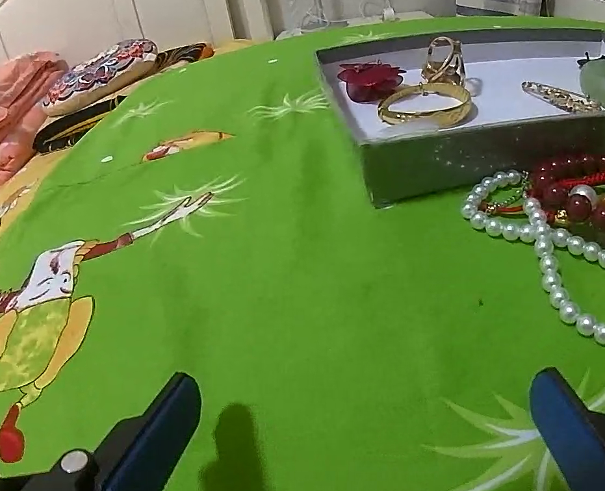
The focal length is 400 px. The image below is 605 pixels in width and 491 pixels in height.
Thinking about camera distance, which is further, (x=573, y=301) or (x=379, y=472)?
(x=573, y=301)

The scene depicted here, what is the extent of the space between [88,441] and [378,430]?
4.36 inches

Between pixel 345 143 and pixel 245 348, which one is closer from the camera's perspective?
pixel 245 348

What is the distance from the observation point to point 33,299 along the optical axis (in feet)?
0.65

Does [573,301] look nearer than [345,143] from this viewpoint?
Yes

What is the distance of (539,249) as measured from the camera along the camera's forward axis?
138mm

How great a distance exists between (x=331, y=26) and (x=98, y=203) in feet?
3.74

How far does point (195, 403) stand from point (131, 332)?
0.220ft

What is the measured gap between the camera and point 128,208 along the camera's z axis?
23.9 centimetres

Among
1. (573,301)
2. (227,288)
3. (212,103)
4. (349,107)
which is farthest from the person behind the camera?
(212,103)

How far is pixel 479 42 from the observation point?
0.944ft

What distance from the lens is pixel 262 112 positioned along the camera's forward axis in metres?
0.29

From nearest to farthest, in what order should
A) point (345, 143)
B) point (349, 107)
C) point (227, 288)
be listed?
point (227, 288), point (345, 143), point (349, 107)

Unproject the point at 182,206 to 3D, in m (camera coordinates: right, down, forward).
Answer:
(-0.069, -0.023, 0.223)

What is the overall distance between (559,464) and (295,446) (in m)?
0.08

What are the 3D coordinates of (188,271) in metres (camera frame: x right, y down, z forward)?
(-0.054, 0.011, 0.182)

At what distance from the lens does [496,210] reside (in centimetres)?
16.1

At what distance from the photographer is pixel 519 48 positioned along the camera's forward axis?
0.29 m

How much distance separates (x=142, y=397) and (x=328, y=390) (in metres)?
0.07

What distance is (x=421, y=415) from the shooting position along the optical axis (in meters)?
0.11

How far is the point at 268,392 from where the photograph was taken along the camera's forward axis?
128mm

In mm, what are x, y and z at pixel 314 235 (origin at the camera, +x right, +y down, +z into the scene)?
(5, -5, 179)

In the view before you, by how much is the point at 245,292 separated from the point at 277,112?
6.76 inches
